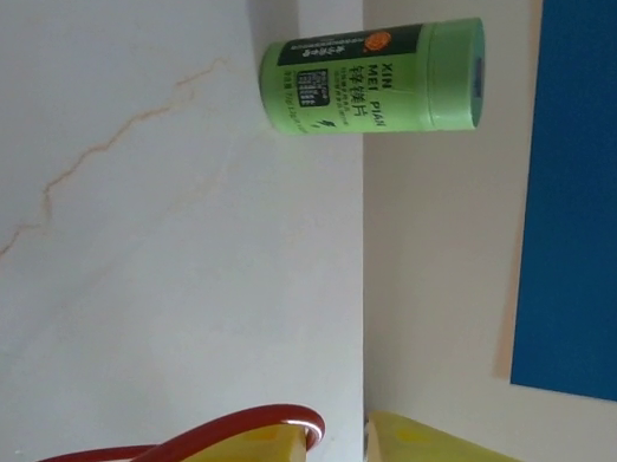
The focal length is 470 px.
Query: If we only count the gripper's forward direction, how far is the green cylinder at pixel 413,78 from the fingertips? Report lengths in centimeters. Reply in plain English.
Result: The approach depth from the fingertips to the green cylinder at pixel 413,78 is about 15.8 centimeters.
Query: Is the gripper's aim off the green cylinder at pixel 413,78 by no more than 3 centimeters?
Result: Nope
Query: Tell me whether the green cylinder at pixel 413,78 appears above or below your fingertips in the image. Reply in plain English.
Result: In the image, the green cylinder at pixel 413,78 is above the fingertips.
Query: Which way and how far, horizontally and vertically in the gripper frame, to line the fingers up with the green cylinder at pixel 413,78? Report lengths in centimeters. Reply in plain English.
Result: The alignment correction needed for the green cylinder at pixel 413,78 in the gripper frame is 3.3 centimeters right and 5.5 centimeters up.
